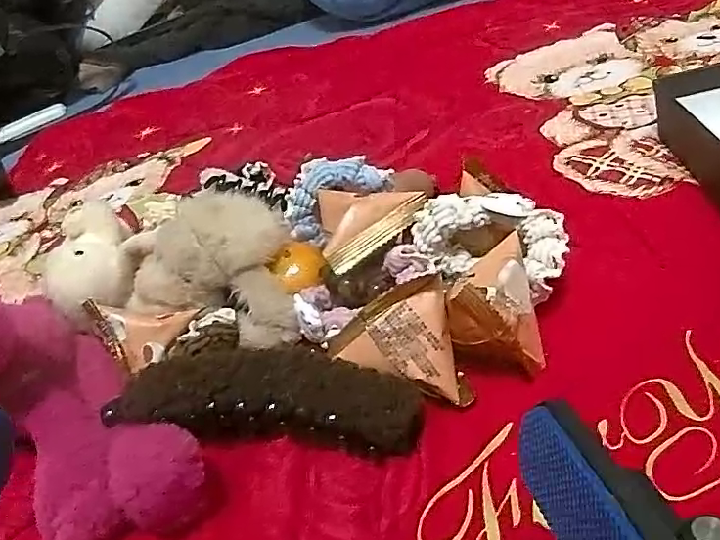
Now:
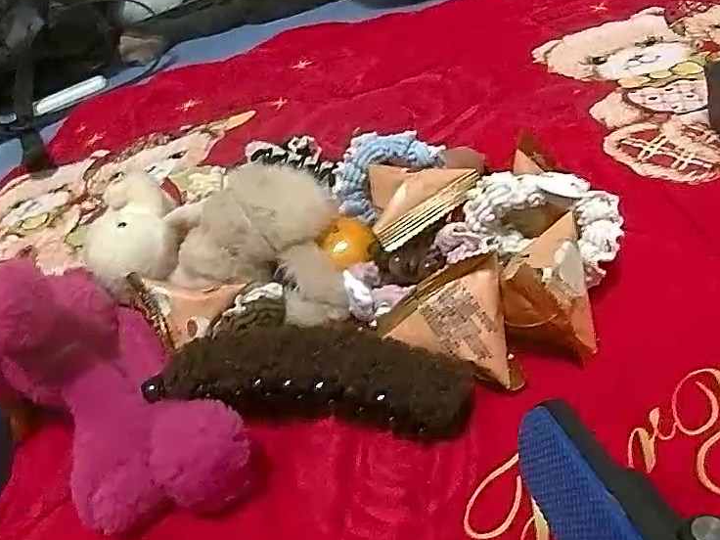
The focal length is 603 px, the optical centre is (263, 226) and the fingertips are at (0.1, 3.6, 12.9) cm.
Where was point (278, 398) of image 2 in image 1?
[231, 420]
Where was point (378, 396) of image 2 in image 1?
[328, 416]
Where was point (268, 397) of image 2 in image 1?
[222, 420]
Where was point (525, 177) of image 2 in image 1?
[472, 198]
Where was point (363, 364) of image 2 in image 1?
[313, 385]
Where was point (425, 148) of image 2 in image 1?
[373, 172]
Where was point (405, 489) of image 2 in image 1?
[357, 506]
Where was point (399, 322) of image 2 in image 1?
[348, 343]
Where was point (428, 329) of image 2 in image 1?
[376, 349]
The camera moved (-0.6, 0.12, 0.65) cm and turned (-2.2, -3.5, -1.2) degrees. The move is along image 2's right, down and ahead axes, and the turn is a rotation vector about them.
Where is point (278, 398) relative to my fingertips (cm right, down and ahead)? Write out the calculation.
Match in image 1: (231, 420)
Lens distortion: too large to triangulate
Depth: about 22.9 cm
Right of the camera: about 0.6 cm
Down from the camera: about 6.7 cm
From the fingertips = (right, down, depth) - fingertips = (0.6, 6.7, 22.9) - (0.1, 3.6, 12.9) = (0.5, 3.1, 10.0) cm
Between the fingers? no
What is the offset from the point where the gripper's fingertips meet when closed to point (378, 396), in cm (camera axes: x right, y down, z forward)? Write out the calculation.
Match in image 1: (328, 416)
Lens distortion: too large to triangulate
Depth: about 21.2 cm
Right of the camera: about 4.2 cm
Down from the camera: about 6.2 cm
From the fingertips = (right, down, depth) - fingertips = (4.2, 6.2, 21.2) - (0.1, 3.6, 12.9) = (4.1, 2.6, 8.3) cm
Between the fingers? no
